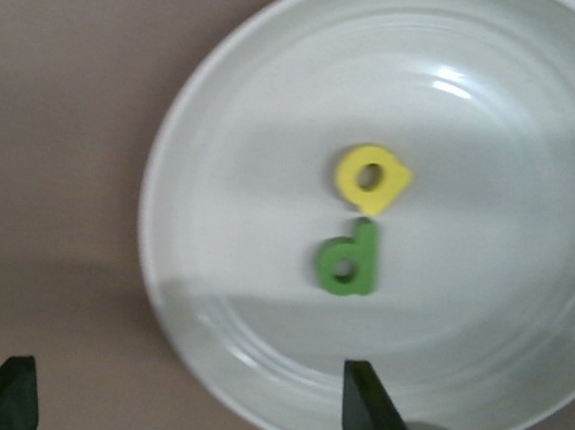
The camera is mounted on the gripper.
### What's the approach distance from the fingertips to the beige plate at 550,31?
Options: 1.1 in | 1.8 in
1.1 in

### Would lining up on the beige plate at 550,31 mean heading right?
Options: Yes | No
Yes

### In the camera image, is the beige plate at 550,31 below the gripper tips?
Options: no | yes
no

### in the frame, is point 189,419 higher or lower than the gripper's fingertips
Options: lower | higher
lower

